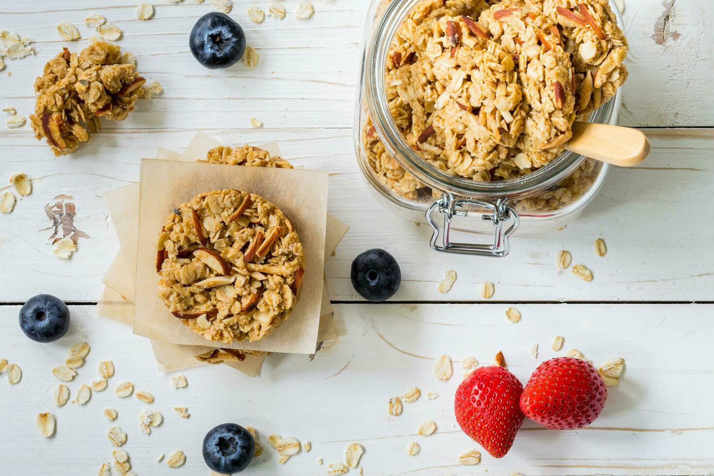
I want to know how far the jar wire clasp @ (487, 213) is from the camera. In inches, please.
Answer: About 10.6 inches.
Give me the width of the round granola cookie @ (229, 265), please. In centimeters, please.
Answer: I'd say 4.9 centimeters.
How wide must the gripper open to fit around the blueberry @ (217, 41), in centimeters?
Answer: Somewhere near 2.0 centimeters.
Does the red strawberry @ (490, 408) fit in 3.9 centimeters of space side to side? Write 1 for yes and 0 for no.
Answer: 1
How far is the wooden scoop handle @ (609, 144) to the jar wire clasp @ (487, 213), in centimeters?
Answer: That's roughly 5.5 centimeters.
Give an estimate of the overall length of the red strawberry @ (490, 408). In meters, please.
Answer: around 0.032 meters
